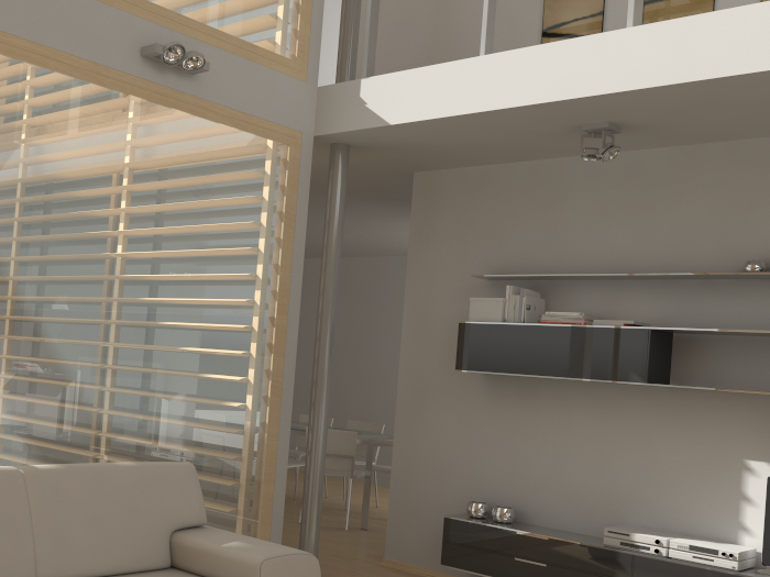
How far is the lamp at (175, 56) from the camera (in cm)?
501.3
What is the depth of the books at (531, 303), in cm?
586.2
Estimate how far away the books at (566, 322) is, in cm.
564.9
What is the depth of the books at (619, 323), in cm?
544.2
